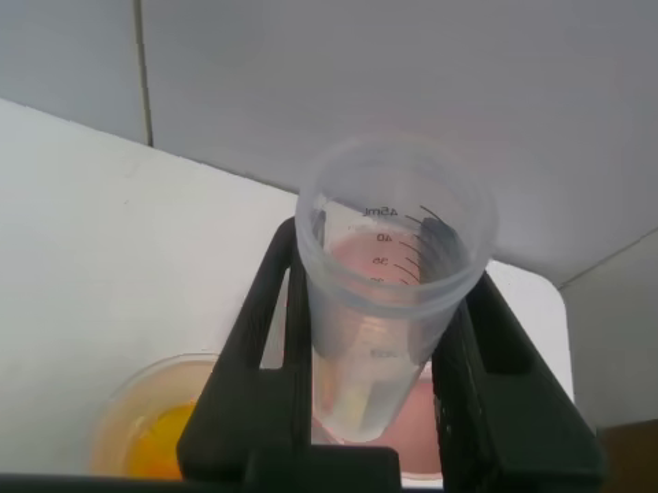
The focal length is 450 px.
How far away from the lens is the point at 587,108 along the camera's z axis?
263 mm

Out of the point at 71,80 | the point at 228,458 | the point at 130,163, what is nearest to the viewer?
the point at 228,458

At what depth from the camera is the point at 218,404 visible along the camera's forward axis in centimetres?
7.3

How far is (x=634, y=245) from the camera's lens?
357 millimetres

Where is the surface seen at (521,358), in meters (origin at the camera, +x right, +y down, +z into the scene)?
(0.036, 0.021, 0.082)

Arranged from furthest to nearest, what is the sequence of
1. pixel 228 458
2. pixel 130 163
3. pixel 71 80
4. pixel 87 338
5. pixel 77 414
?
pixel 130 163 → pixel 71 80 → pixel 87 338 → pixel 77 414 → pixel 228 458

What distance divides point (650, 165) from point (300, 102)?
9.20 inches

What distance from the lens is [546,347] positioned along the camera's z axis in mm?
379

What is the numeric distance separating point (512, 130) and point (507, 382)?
0.248m

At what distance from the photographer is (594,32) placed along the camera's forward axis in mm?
226

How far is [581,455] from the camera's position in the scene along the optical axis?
2.56 inches

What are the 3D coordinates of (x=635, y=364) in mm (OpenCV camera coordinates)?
(377, 146, 539)

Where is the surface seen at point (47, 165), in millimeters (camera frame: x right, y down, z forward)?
(-213, -62, 335)

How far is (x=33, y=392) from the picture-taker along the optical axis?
261mm

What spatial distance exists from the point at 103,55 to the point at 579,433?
1.113ft

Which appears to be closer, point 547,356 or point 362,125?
point 362,125

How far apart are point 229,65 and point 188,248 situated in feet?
0.437

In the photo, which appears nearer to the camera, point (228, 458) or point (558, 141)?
point (228, 458)

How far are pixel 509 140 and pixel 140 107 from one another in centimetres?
26.6

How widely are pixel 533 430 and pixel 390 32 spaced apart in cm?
23.3

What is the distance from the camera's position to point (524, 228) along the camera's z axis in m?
0.365

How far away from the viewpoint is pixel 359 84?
0.280 m
